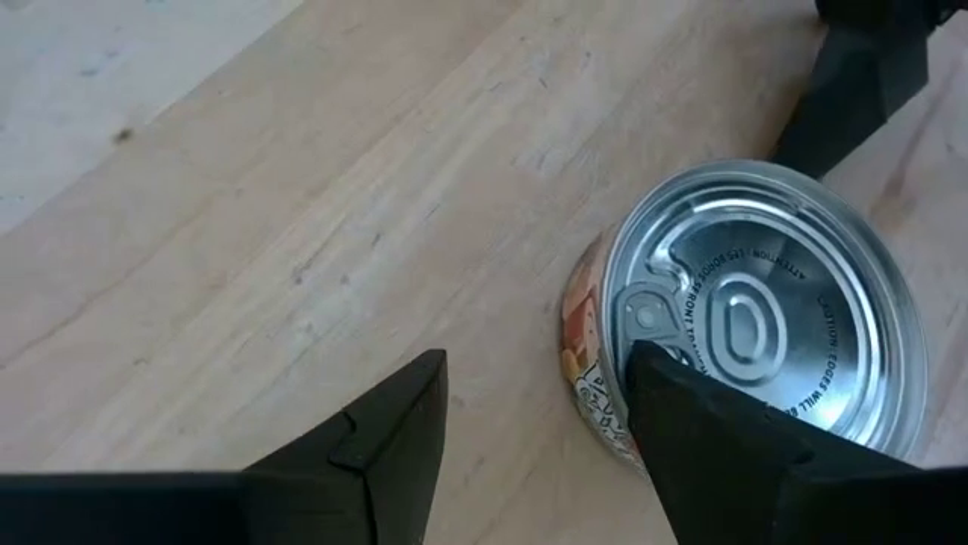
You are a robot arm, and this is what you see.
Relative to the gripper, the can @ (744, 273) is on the right.
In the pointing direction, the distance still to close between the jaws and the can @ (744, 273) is 1.2 inches.
